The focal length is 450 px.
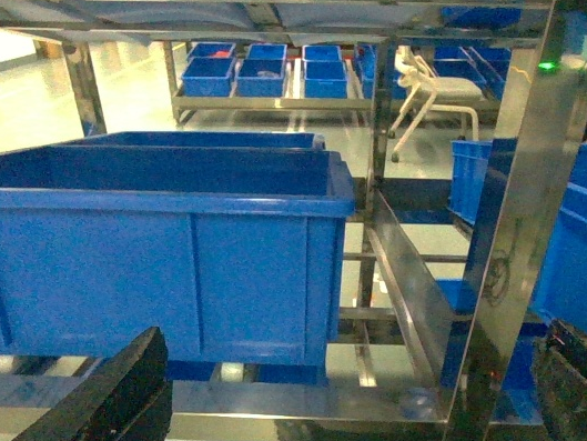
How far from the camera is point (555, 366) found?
0.298ft

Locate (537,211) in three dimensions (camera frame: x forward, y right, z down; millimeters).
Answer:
(280, 157, -6)

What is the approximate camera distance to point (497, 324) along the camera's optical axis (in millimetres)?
320

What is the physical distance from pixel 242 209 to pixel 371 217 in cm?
66.6

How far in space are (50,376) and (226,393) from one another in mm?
199

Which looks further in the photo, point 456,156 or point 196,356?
point 456,156

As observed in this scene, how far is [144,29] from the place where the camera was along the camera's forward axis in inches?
28.23

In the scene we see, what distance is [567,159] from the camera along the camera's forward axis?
0.865 ft

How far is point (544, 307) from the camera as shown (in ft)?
1.613

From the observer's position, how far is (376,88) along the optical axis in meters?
0.974

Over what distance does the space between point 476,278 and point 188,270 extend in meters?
0.243

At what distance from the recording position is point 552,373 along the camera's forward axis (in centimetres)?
9.2

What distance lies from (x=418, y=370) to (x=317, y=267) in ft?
0.628

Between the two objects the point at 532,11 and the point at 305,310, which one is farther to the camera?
the point at 305,310

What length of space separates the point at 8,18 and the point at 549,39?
76.5 cm

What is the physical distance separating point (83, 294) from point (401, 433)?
0.317 meters

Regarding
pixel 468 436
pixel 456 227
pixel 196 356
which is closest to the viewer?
pixel 468 436

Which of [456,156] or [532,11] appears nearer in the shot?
[532,11]

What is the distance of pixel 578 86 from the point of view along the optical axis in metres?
0.244

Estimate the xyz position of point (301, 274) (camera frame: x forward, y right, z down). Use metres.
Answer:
(0.399, 0.007, 0.049)

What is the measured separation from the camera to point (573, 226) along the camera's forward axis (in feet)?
1.426

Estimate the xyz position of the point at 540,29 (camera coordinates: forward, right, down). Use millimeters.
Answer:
(236, 132, -102)

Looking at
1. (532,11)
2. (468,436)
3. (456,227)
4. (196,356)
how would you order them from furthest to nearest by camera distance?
1. (456,227)
2. (196,356)
3. (468,436)
4. (532,11)
